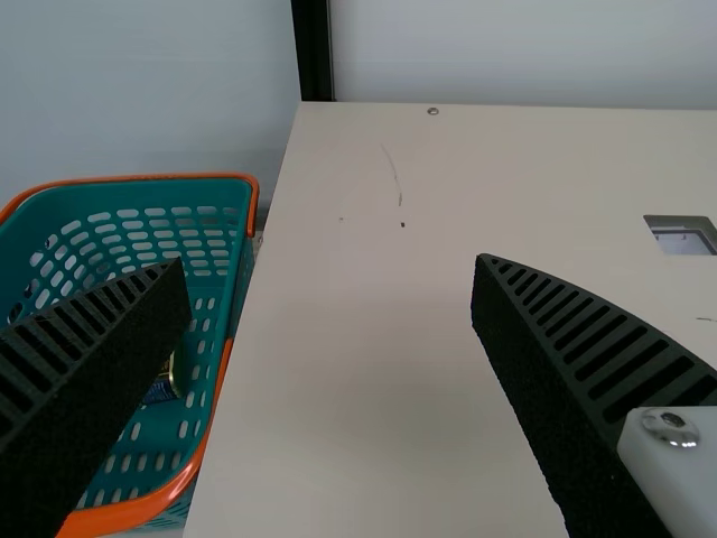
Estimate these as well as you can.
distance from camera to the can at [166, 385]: 50.5 cm
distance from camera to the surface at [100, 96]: 59.7 cm
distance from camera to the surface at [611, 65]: 54.5 cm
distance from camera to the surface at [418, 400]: 29.8 cm
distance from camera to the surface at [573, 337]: 8.9 cm
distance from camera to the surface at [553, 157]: 47.5 cm
